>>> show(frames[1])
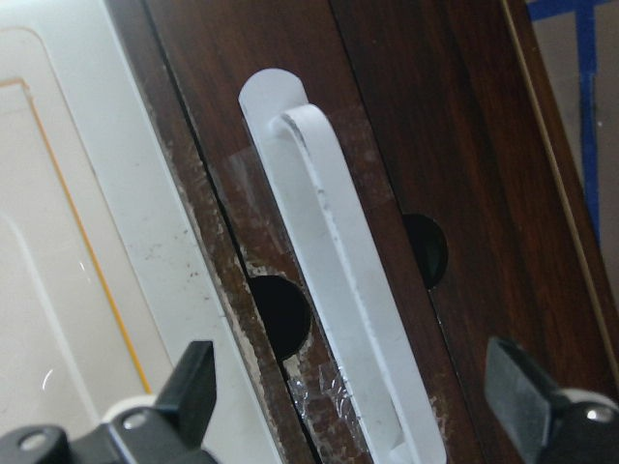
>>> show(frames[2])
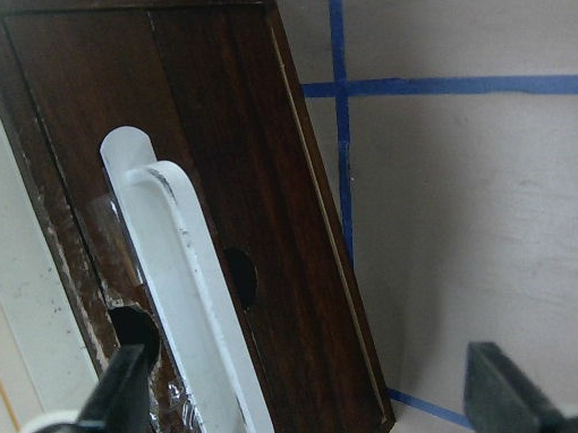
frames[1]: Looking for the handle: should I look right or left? right
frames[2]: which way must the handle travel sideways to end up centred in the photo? right
